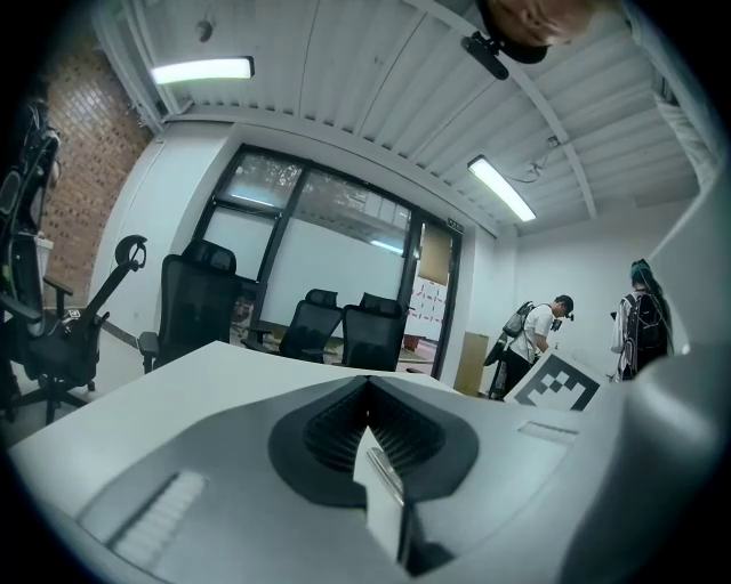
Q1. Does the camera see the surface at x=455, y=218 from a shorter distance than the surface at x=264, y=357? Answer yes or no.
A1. No.

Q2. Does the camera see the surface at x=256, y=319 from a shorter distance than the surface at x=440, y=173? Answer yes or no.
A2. Yes.

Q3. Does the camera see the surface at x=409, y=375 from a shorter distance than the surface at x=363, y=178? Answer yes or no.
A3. Yes.

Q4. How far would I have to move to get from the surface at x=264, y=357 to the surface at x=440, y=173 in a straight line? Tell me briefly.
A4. Roughly 255 centimeters in a straight line.

